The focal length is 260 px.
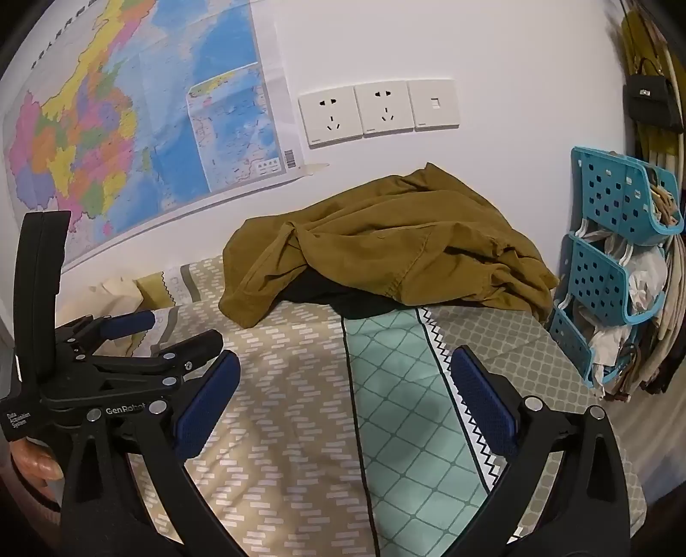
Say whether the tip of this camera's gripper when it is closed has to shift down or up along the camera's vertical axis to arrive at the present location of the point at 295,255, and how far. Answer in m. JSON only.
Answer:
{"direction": "up", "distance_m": 0.062}

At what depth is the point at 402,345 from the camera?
8.89 inches

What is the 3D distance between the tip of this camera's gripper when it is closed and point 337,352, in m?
0.113

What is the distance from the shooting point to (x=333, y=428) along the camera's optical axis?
173 mm

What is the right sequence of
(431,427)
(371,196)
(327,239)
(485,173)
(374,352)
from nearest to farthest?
(431,427) → (374,352) → (327,239) → (371,196) → (485,173)

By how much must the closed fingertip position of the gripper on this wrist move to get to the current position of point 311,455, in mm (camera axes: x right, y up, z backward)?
(-23, -87, -27)

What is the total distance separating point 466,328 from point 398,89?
1.310 feet

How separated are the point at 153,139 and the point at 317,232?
0.389m

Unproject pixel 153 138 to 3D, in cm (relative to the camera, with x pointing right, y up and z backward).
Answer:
(-35.5, 26.2, -35.1)

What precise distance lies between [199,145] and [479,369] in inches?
19.64

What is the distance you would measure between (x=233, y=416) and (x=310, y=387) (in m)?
0.075

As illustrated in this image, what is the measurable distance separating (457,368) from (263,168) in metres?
0.437

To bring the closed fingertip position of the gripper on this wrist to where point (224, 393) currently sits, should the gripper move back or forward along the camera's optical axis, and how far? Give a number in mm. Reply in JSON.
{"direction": "back", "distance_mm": 29}

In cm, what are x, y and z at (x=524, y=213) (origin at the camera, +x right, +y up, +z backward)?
(41.6, 15.0, -49.7)

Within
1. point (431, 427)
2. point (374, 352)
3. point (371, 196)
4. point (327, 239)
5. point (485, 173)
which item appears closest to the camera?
point (431, 427)

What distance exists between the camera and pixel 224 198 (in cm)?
43.7

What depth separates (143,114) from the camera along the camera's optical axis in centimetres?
32.0

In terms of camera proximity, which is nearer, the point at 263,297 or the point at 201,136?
the point at 263,297

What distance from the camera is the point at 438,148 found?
1.396 ft

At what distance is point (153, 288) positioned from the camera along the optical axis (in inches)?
18.24

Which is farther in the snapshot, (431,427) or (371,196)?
(371,196)

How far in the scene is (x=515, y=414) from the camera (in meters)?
0.061

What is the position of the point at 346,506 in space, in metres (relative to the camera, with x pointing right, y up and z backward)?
(0.002, -0.141, -0.120)

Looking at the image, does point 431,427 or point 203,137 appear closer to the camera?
point 431,427

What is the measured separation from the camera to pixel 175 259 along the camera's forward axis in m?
0.474

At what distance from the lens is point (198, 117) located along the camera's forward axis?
0.350 meters

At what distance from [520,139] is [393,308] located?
0.481 metres
